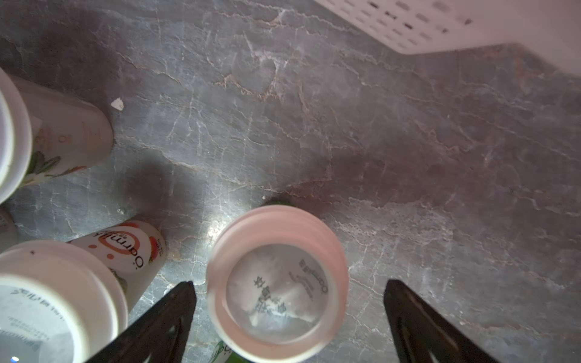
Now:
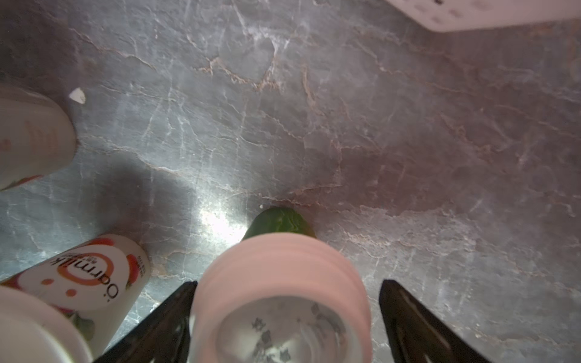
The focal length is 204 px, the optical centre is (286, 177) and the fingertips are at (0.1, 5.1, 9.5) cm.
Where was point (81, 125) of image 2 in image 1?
[118, 127]
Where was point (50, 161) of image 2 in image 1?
[94, 155]
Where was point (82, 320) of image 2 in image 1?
[118, 278]
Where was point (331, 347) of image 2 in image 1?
[317, 299]
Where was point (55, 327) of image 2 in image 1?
[103, 276]
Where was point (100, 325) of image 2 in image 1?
[131, 286]
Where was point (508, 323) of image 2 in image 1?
[489, 311]
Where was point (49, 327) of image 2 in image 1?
[99, 275]
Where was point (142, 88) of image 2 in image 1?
[169, 98]
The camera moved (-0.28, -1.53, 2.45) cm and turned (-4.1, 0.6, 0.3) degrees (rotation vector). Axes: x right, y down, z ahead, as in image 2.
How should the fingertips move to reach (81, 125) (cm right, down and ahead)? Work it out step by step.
Match in image 1: (118, 127)
Lens distortion: small
Corrected for the turn = (118, 127) rotated by (4.1, -0.6, -0.3) degrees = (111, 112)
Disparity in x = 111 − 81 = 30 px
Pixels from centre = 111 − 286 = -175 px
Depth = (focal length × move right − pixels from centre × move ahead) ÷ disparity = (204 × (-0.28) − (-175) × 2.45) ÷ 30 = (-57.12 − (-428.75)) ÷ 30 = 371.63 ÷ 30 = 12.4 cm
Right of the camera ≈ -12.6 cm
Down from the camera ≈ -3.0 cm
Offset = (right, down, depth) − fingertips = (-12.6, -3.0, 12.4) − (0.1, 5.1, 9.5) = (-12.7, -8.1, 2.9) cm
Between the fingers? no
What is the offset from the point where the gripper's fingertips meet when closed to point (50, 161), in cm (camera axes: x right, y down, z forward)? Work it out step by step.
Match in image 1: (94, 155)
Lens distortion: small
Corrected for the turn = (94, 155) rotated by (4.1, -0.6, -0.3) degrees = (88, 141)
Disparity in x = 88 − 50 = 38 px
Pixels from centre = 88 − 286 = -198 px
Depth = (focal length × move right − pixels from centre × move ahead) ÷ disparity = (204 × (-0.28) − (-198) × 2.45) ÷ 38 = (-57.12 − (-485.1)) ÷ 38 = 427.98 ÷ 38 = 11.3 cm
Right of the camera ≈ -13.2 cm
Down from the camera ≈ -0.8 cm
Offset = (right, down, depth) − fingertips = (-13.2, -0.8, 11.3) − (0.1, 5.1, 9.5) = (-13.3, -5.9, 1.8) cm
Between the fingers? no
